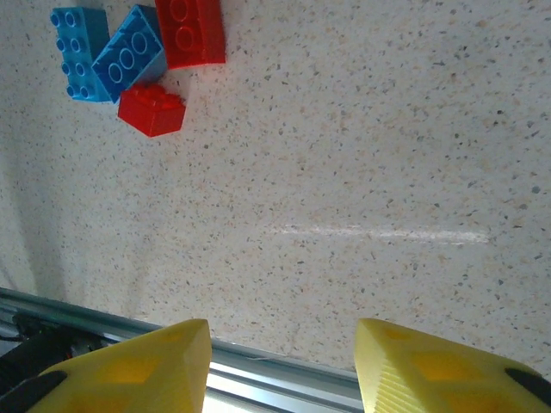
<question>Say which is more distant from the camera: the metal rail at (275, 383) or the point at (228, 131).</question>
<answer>the metal rail at (275, 383)</answer>
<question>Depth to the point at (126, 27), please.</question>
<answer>0.214 m</answer>
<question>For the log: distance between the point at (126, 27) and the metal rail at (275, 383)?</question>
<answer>0.315 m</answer>
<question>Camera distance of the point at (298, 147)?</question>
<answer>0.218 m</answer>
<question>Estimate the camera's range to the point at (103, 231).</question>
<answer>0.347 m</answer>
